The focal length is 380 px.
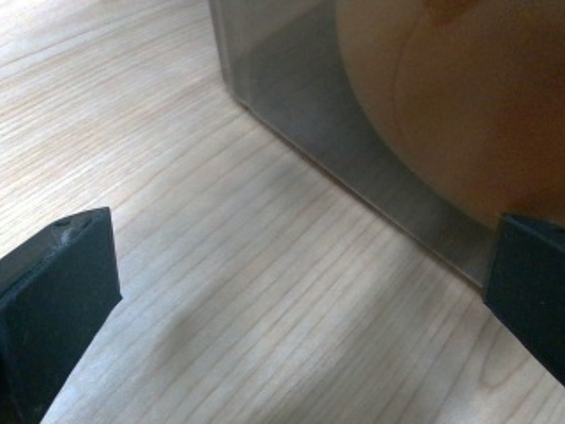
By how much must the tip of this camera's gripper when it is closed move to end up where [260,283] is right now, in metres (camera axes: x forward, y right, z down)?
(0.013, -0.012, 0.016)

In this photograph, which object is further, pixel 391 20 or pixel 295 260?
pixel 295 260

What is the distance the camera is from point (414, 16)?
0.234ft

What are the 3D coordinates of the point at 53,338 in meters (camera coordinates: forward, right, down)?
(0.066, -0.041, 0.023)

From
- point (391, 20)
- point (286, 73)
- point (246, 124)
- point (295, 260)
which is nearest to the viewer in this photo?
point (391, 20)

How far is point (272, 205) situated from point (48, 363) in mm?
89

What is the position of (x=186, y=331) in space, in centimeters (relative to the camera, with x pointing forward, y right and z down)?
(11.7, -3.0, 3.7)

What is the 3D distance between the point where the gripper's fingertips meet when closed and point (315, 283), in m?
0.023

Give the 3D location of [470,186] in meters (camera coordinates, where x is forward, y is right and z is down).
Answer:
(0.089, 0.042, -0.006)

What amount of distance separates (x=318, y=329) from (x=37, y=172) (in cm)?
11.6

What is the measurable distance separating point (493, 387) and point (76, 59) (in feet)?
0.666

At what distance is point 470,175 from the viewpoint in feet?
0.284

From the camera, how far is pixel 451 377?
4.68 inches

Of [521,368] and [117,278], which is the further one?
[521,368]

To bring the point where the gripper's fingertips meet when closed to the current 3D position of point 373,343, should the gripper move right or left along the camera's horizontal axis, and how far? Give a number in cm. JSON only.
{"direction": "right", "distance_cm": 2.4}

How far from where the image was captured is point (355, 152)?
112 millimetres

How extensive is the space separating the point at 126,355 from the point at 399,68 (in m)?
0.107

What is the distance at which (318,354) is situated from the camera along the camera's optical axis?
11.8cm

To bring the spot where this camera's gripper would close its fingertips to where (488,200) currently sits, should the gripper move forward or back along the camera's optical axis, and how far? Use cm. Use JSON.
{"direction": "back", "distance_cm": 2.6}

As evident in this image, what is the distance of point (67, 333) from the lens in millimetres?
70

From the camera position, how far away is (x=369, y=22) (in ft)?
0.257

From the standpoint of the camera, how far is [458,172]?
0.289 ft

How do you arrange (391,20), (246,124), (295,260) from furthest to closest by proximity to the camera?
1. (246,124)
2. (295,260)
3. (391,20)

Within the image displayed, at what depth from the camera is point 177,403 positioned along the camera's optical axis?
0.108m

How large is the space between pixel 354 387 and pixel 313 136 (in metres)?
0.083

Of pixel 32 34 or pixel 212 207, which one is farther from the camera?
pixel 32 34

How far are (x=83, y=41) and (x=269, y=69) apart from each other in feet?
0.342
